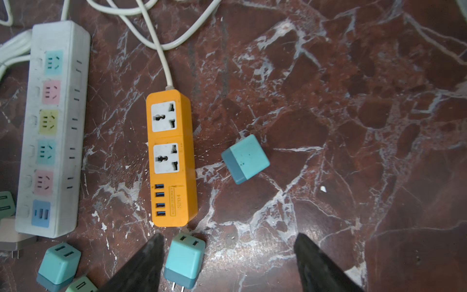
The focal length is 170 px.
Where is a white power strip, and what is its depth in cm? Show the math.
Position in the image: (59, 65)
Edges: (44, 236), (61, 21)
Size in pixels = √((61 - 44)² + (236 - 21)²) = 216 px
Physical size ≈ 29.9 cm
Depth = focal length × physical size / size in pixels = 170 × 29.9 / 216 = 23.5 cm
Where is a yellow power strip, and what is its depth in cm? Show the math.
Position in the image: (172, 173)
Edges: (149, 159), (194, 157)
Size in pixels = √((194 - 149)² + (159 - 157)²) = 45 px
Physical size ≈ 5.6 cm
Depth = focal length × physical size / size in pixels = 170 × 5.6 / 45 = 21.2 cm
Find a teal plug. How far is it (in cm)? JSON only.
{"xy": [184, 260], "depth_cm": 20.1}
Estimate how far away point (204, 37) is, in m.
0.237
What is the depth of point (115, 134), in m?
0.258
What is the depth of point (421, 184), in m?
0.181
